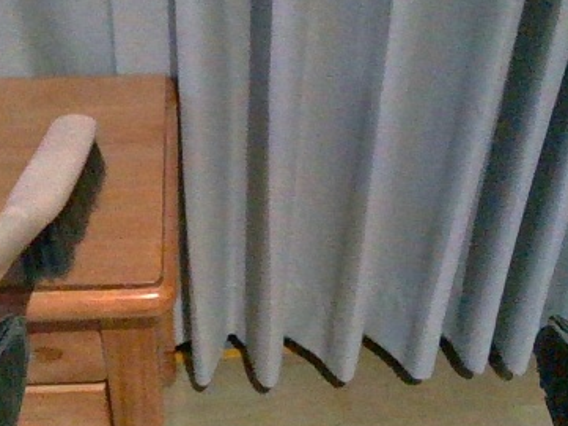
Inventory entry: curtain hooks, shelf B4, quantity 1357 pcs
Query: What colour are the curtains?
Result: Light grey-blue
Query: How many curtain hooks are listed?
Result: 1357 pcs
Query: Would you say the beige hand brush at x=8, y=227 lies more than 0.15 m from where the camera is?
Result: Yep
Query: If I'm looking through this camera, how far away is the spot at pixel x=167, y=68? Round it.
Result: Around 0.76 m
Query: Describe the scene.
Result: A brush with a pale handle and dark bristles lies on a wooden cabinet at the left. Long grey-blue curtains hang beside and behind it, reaching almost to the floor. Dark gripper fingers show at the lower left and right edges.
Query: camera to the spot at pixel x=431, y=343 distance pls
Round it.
Result: Around 1.02 m
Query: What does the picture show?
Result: It shows a brush on a brown wooden cabinet next to long, pleated curtains, seen from a gripper's camera.
